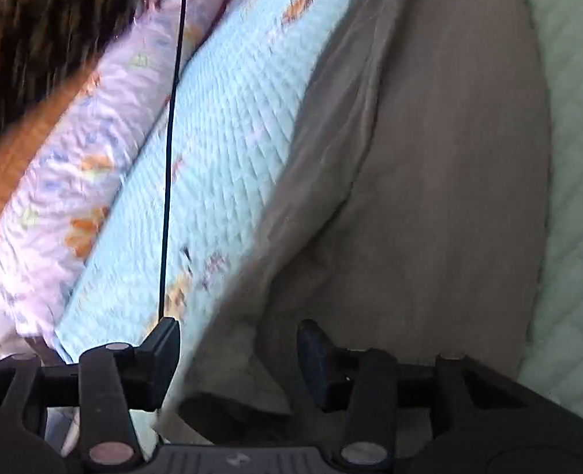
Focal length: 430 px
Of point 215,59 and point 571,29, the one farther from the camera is point 215,59.
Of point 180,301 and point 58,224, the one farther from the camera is point 58,224.
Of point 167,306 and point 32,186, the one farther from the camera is point 32,186.
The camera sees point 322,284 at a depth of 6.7 in.
